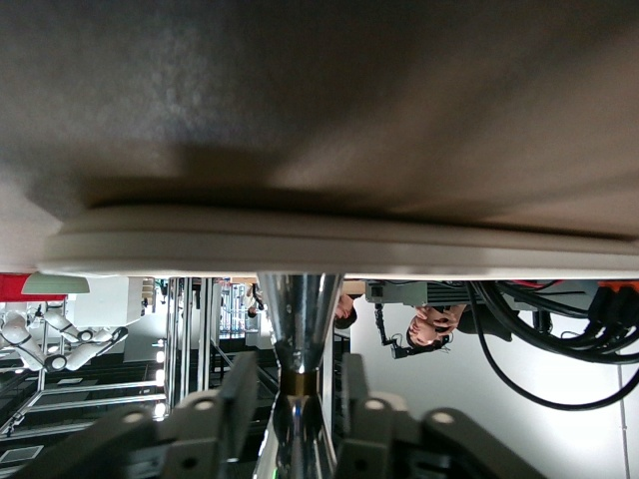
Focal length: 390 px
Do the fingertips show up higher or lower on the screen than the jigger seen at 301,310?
Lower.
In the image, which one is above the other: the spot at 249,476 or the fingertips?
The fingertips.
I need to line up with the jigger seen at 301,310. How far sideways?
Right 5 mm.
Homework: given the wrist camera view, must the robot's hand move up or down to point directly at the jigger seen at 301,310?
Up.
